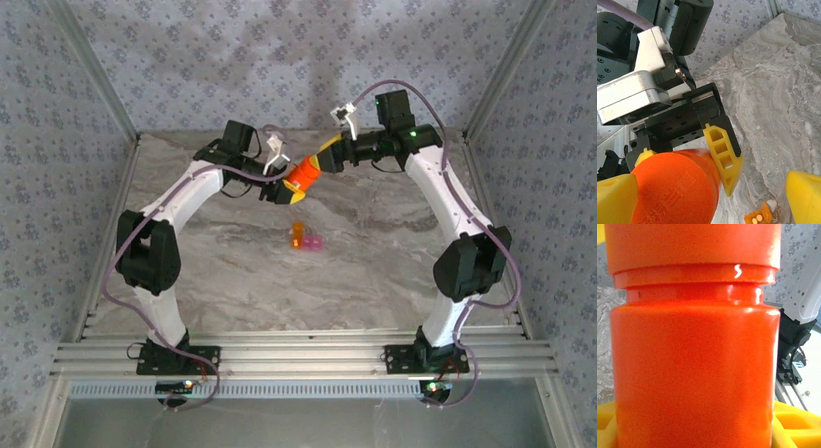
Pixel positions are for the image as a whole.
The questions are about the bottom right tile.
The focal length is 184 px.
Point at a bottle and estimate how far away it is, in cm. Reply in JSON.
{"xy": [694, 364], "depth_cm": 4.8}
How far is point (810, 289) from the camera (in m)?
0.366
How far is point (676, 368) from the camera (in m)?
0.048
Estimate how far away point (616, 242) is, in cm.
5.0
